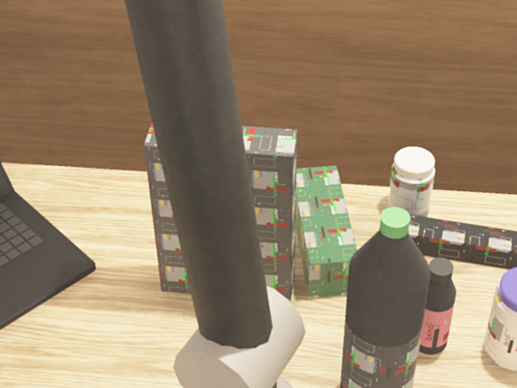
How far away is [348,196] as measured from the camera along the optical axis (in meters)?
1.477

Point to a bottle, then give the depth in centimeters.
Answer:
(384,307), 102.3 centimeters

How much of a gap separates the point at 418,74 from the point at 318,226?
0.494 metres

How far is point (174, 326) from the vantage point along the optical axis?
1293 mm

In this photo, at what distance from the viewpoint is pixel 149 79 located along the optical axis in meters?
0.824

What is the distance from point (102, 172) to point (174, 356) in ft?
1.274

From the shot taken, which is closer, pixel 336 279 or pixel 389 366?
pixel 389 366

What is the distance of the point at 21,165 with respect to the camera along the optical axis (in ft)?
5.054

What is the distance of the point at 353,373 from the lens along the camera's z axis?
1.123 m

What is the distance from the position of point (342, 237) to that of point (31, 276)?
43.5cm

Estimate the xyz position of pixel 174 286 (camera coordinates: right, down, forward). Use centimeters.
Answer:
(-11.6, 12.7, 132.7)

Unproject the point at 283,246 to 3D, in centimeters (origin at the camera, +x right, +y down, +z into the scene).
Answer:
(3.3, 6.7, 124.7)

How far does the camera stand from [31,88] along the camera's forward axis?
182.1cm

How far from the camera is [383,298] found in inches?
39.97

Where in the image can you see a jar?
[412, 181]

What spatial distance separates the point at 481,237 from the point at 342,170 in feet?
1.808

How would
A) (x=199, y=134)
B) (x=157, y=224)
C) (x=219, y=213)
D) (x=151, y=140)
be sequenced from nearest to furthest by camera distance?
1. (x=199, y=134)
2. (x=219, y=213)
3. (x=151, y=140)
4. (x=157, y=224)

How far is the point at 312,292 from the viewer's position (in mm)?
1318

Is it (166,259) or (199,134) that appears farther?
(166,259)
